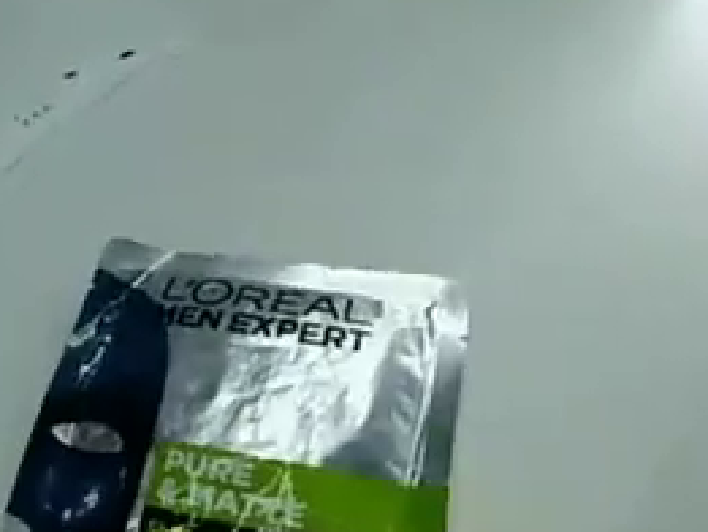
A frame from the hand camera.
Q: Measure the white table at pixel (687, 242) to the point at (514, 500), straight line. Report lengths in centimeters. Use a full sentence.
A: The distance of the white table at pixel (687, 242) from the point at (514, 500) is about 11.5 cm.
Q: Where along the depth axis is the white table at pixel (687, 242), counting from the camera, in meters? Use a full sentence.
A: The estimated depth of the white table at pixel (687, 242) from the camera is 0.177 m.
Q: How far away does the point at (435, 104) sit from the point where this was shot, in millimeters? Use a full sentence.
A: The distance from the camera to the point at (435, 104) is 233 mm.
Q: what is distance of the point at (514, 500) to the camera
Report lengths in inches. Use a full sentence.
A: From the lens, the point at (514, 500) is about 5.0 in away.
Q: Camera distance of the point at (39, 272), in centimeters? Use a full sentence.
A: Measured from the camera, the point at (39, 272) is 18.8 cm away.
